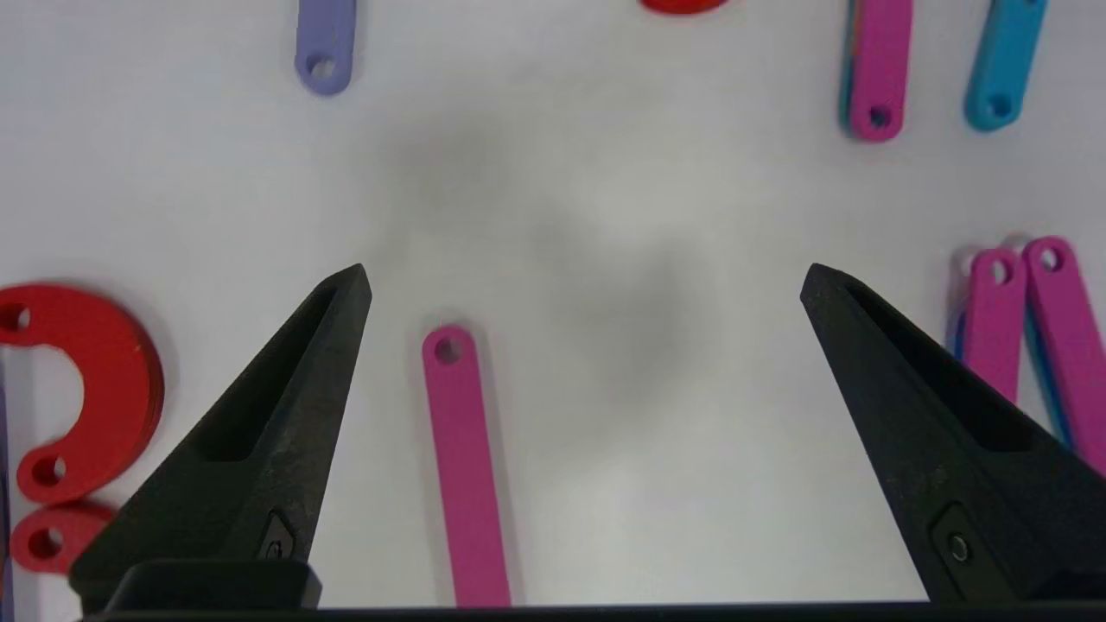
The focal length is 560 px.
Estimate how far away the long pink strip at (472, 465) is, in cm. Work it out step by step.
Physical span: about 1.8 cm
Edge pixels: (438, 470), (491, 463)
Span in the image = sqrt((491 - 438)^2 + (470 - 463)^2) = 53 px
Distance from the camera = focal length * physical span / span in the image = 560 * 1.8 / 53 = 19.0 cm
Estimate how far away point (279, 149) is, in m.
0.199
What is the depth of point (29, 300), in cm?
18.0
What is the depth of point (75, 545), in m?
0.173
